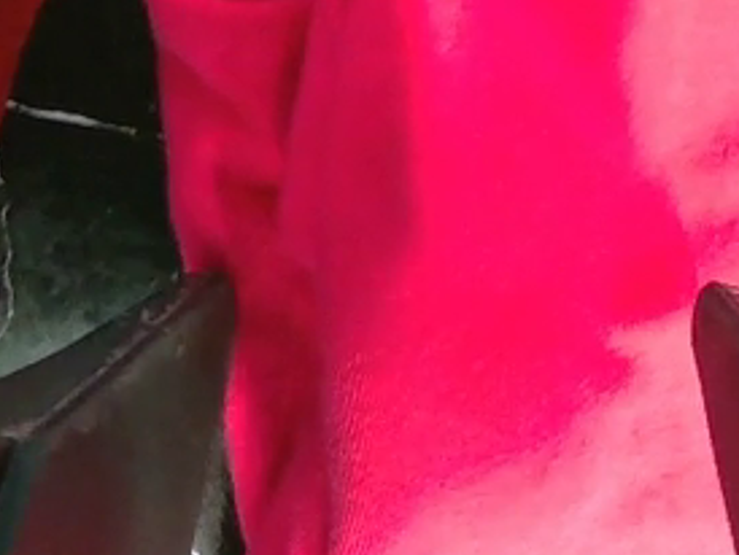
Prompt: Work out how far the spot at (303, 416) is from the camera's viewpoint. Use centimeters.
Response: 15.1 centimeters

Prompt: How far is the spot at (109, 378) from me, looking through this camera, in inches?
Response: 4.2 inches

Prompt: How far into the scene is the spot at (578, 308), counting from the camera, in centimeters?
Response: 14.6 centimeters

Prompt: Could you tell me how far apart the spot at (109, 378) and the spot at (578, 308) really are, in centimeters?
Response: 6.7 centimeters

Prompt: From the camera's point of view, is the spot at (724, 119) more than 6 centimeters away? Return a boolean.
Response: true

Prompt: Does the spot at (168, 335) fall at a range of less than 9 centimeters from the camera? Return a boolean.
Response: false

